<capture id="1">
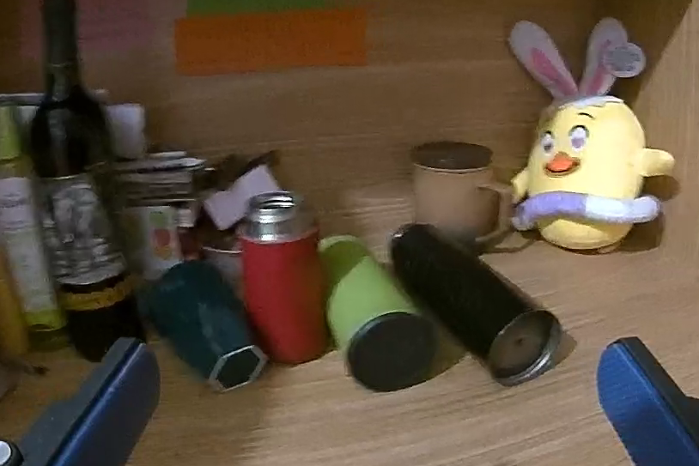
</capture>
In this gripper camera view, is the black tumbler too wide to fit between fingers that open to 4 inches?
no
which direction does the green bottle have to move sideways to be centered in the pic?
right
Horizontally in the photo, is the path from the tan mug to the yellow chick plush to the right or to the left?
right
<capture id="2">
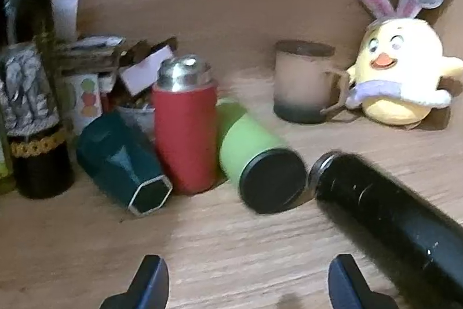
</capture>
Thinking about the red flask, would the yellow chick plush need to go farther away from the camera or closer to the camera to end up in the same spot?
closer
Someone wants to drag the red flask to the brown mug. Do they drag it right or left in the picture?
right
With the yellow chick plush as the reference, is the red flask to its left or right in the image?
left
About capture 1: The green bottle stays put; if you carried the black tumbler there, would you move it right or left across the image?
left
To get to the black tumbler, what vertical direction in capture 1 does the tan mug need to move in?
down
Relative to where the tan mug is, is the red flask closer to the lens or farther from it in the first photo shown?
closer
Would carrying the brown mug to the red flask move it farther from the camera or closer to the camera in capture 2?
closer
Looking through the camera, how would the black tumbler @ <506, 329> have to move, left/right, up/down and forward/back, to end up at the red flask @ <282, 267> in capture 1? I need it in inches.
left 6.2 inches, up 1.6 inches, forward 0.9 inches
